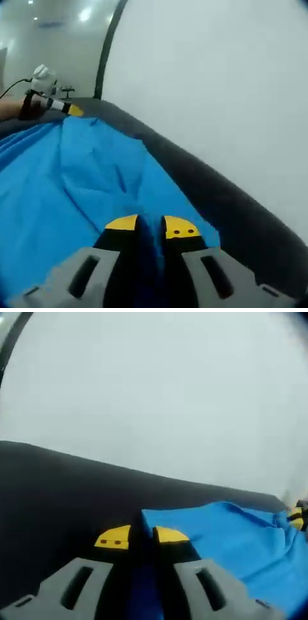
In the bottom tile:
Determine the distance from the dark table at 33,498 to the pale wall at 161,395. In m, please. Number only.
0.322
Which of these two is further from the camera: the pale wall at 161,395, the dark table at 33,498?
pale wall
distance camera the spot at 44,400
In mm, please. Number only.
240
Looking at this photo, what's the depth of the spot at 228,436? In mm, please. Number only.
342
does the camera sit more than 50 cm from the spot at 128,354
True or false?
false
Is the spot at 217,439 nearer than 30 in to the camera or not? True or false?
true
